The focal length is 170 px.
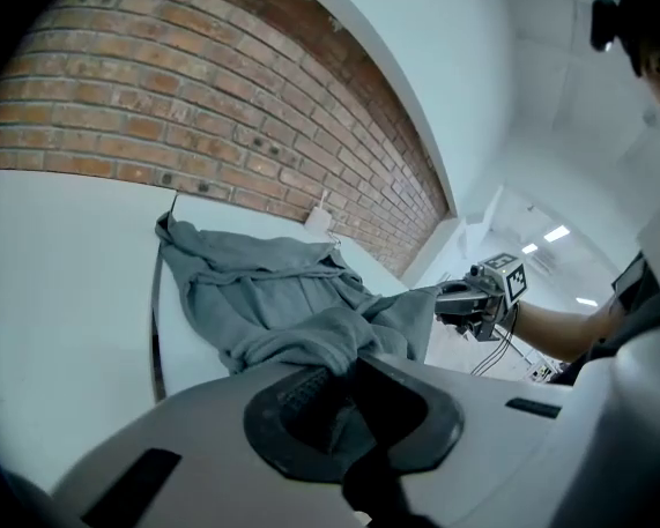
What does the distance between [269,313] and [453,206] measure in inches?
70.72

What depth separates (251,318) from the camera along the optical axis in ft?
0.746

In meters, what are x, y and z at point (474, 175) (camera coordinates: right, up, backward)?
(1.294, 0.828, -1.179)

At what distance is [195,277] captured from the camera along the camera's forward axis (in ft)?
0.691

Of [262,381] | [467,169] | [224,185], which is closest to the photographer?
[262,381]

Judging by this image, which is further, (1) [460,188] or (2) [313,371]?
(1) [460,188]

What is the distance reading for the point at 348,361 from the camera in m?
0.095

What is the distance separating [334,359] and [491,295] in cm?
27.9

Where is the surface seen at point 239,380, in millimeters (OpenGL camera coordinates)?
(-42, -53, -67)

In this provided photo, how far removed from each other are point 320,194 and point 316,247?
34.7cm

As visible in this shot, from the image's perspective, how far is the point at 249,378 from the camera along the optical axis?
0.069m

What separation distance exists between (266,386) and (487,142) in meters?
1.950

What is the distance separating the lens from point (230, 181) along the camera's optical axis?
481mm

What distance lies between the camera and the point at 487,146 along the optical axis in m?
0.992

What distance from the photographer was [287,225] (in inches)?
24.48

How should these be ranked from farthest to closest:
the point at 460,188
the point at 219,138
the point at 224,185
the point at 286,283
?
1. the point at 460,188
2. the point at 224,185
3. the point at 219,138
4. the point at 286,283

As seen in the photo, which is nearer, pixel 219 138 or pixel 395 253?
pixel 219 138

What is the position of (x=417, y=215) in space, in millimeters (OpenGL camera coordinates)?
(716, 405, -1296)

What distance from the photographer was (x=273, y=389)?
62 mm

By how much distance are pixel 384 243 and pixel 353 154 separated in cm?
73.8

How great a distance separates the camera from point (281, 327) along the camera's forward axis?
0.241 m

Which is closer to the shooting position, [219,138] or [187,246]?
[187,246]

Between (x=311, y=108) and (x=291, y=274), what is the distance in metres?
0.542
